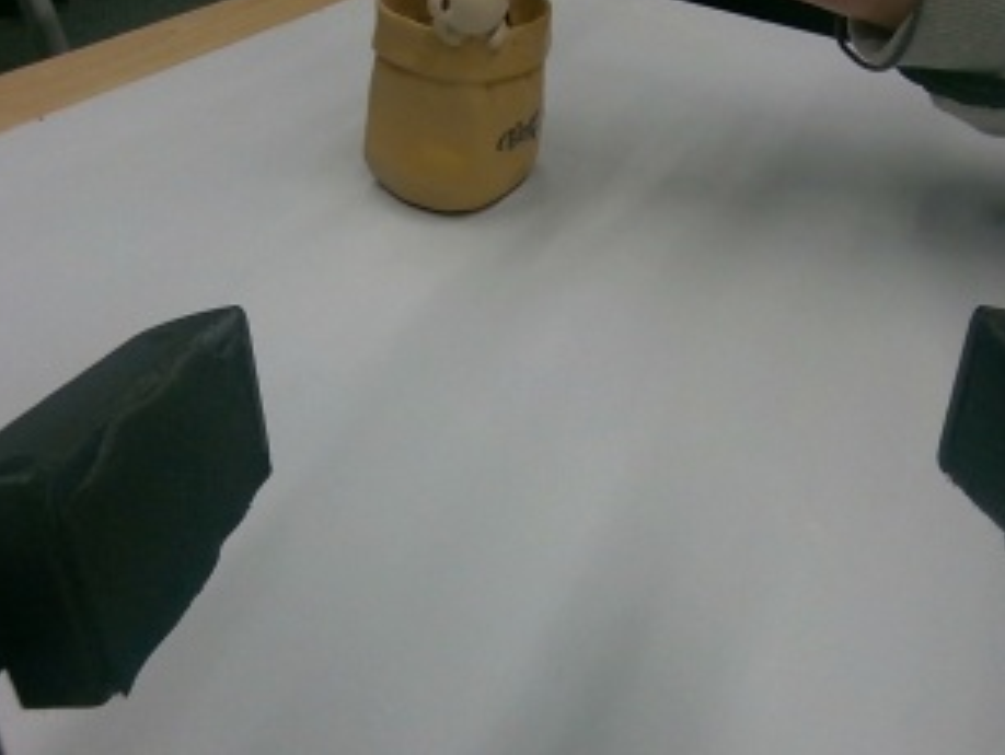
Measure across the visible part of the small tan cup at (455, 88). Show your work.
Physical size ≈ 7.1 cm
Endpoints: (372, 83), (542, 95)
Apparent size = sqrt((542 - 372)^2 + (95 - 83)^2) = 170 px
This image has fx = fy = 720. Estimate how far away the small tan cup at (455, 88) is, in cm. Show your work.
Depth = focal length * physical size / apparent size = 720 * 7.1 / 170 = 30.1 cm
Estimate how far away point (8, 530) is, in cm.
5.4
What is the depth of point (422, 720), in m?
0.17
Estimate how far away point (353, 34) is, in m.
0.45
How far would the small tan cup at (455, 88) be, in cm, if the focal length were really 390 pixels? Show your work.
Depth = focal length * physical size / apparent size = 390 * 7.1 / 170 = 16.3 cm
